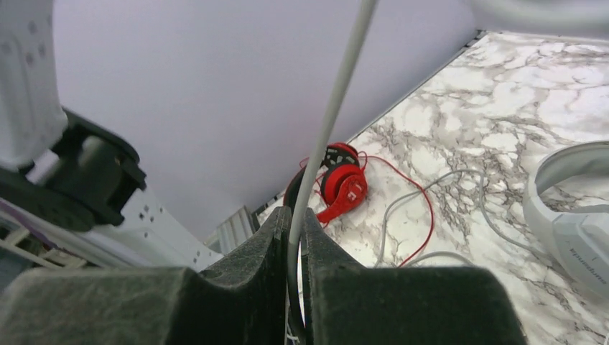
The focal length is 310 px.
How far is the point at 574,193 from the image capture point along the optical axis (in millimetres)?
409

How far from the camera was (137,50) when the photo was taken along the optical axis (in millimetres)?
561

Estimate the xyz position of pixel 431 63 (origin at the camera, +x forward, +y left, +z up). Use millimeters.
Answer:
(788, -320, 281)

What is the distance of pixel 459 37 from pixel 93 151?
0.833 metres

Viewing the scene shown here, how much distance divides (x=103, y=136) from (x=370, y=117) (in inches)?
24.24

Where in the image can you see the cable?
(337, 100)

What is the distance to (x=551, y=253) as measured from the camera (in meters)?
0.345

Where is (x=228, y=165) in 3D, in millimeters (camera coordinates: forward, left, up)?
(729, 183, 20)

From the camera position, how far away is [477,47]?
72.0cm

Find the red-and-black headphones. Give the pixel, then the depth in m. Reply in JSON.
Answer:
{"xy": [342, 185], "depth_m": 0.552}

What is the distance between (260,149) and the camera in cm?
73.6

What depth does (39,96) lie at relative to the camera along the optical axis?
225mm

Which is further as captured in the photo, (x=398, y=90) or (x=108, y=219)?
(x=398, y=90)

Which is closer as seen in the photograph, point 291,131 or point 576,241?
point 576,241

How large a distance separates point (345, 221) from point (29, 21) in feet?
1.668

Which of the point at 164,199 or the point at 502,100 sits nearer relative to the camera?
the point at 502,100

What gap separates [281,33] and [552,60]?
518 millimetres

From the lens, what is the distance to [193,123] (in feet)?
2.150

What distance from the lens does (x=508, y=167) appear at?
483 mm
